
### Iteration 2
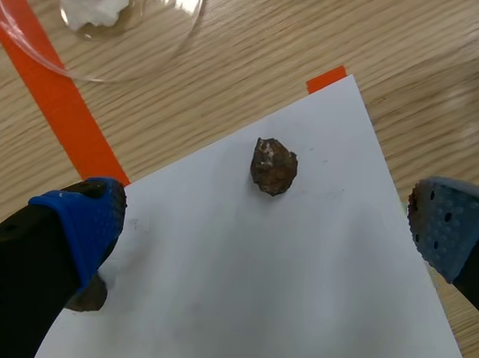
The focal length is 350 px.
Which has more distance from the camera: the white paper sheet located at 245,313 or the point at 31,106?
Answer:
The white paper sheet located at 245,313.
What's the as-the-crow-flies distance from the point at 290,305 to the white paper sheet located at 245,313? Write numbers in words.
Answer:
Twenty-five millimetres.
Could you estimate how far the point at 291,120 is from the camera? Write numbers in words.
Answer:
One hundred seventy millimetres.

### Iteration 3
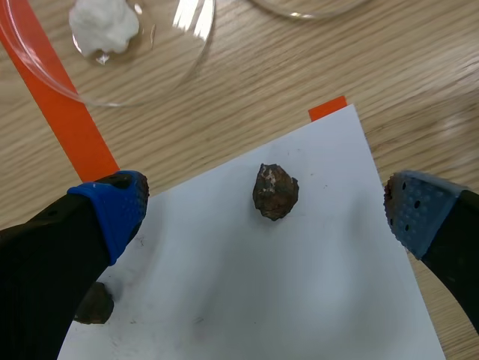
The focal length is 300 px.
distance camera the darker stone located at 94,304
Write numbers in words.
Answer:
One hundred forty-seven millimetres.
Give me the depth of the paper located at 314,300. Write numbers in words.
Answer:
One hundred sixty-four millimetres.
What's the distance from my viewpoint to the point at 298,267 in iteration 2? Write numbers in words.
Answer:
One hundred eighty-four millimetres.
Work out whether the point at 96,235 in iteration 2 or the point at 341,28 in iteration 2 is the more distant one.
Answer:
The point at 341,28 in iteration 2.

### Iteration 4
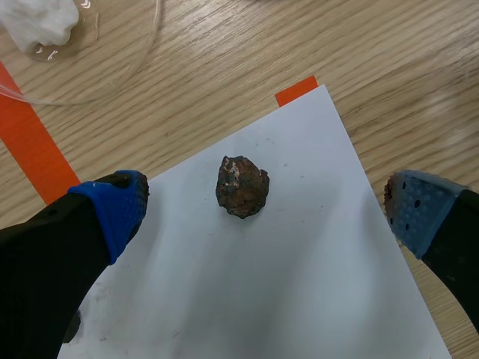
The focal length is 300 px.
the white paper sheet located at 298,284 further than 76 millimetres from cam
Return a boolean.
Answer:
True
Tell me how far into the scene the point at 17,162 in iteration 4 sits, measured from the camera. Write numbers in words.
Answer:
One hundred thirty-one millimetres.
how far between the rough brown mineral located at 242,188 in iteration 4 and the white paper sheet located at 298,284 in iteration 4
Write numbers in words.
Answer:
Sixty-three millimetres.
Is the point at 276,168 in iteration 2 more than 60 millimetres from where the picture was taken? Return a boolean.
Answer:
True
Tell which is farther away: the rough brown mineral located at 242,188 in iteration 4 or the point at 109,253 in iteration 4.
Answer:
The rough brown mineral located at 242,188 in iteration 4.
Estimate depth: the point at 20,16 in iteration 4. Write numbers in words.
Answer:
One hundred eight millimetres.
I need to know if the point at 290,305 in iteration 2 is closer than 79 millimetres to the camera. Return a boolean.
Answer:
False
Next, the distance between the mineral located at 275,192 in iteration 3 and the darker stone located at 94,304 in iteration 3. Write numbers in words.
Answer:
One hundred seven millimetres.
